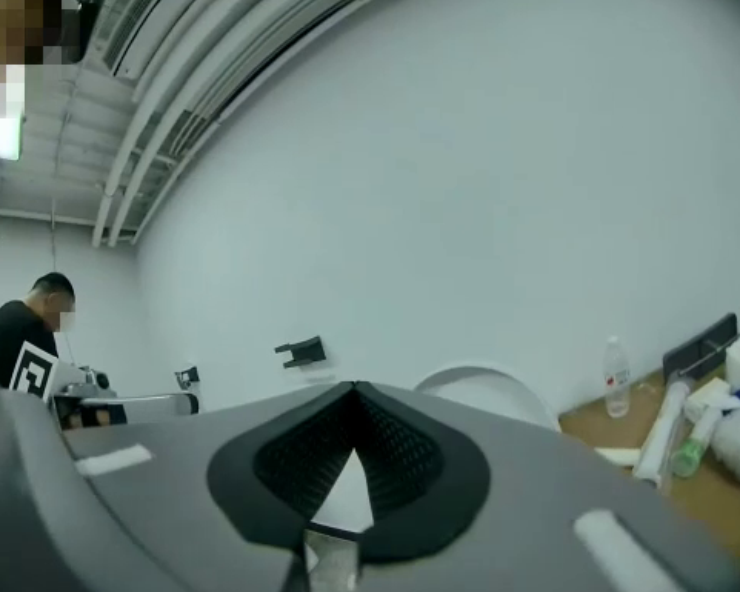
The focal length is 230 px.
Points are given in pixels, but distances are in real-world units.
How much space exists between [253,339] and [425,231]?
36.43 inches

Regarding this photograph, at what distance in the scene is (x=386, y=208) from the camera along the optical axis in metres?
0.735

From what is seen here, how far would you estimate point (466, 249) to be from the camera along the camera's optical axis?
0.643 meters

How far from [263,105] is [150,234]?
1785 mm

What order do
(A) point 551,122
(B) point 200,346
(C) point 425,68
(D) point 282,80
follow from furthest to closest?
(B) point 200,346
(D) point 282,80
(C) point 425,68
(A) point 551,122

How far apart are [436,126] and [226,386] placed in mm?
1626

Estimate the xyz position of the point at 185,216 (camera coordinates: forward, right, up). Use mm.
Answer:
(1321, -1317, 542)

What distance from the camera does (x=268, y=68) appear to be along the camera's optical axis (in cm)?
82.3

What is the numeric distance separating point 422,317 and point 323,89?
1058mm

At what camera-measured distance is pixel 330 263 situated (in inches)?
33.15

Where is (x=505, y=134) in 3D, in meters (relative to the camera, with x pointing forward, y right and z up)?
(0.552, 0.420, 0.482)

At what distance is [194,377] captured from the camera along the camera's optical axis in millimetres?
1343

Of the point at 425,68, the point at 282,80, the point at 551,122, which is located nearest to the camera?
the point at 551,122

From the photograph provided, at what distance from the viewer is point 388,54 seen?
0.663 meters

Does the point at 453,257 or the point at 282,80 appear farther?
the point at 282,80

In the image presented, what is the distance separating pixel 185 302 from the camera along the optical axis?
1.358 metres

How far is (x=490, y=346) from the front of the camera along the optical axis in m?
0.637

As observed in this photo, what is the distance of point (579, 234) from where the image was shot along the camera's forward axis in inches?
19.81

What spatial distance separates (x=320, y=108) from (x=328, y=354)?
41.08 inches

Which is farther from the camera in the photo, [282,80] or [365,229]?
[282,80]

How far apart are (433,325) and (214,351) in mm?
1254

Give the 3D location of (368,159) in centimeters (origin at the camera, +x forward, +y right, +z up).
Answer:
(74.4, -0.4, 48.9)

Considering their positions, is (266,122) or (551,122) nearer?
(551,122)
